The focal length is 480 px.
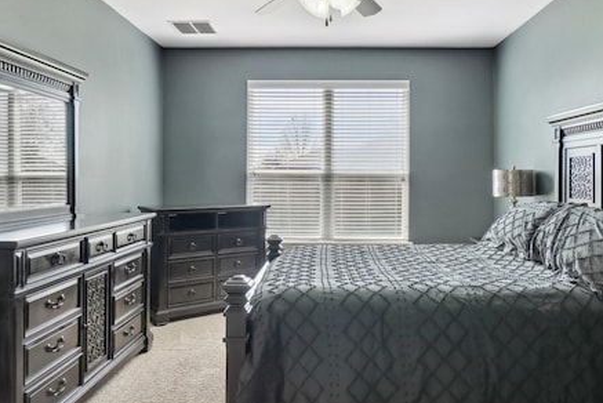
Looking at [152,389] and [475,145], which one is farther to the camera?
[475,145]

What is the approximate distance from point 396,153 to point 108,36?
3.09 m

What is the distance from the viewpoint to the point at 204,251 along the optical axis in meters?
4.59

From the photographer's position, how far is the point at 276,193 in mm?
5433

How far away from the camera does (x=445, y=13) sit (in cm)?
403

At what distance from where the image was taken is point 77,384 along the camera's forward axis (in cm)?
278

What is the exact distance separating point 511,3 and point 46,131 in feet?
11.9

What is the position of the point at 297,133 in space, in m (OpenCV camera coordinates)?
(-0.04, -0.77, 5.37)

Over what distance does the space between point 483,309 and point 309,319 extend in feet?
2.59

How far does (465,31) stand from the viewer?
4538 mm

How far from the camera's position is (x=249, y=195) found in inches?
214

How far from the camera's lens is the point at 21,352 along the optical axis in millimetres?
2253

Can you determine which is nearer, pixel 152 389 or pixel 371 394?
pixel 371 394

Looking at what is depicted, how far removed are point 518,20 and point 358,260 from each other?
281 cm

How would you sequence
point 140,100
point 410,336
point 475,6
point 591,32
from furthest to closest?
point 140,100 > point 475,6 > point 591,32 > point 410,336

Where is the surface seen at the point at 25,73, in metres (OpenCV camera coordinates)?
(-1.62, -0.76, 2.88)

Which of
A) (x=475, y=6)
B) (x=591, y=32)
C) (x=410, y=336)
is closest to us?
(x=410, y=336)

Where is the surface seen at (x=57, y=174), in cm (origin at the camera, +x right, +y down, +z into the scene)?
(-162, -18, 328)

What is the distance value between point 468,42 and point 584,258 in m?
3.32

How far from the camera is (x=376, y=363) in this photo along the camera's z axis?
2.17m

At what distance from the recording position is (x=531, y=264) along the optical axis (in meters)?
2.79

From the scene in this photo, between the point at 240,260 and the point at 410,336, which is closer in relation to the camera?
the point at 410,336

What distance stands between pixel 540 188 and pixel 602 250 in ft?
6.16
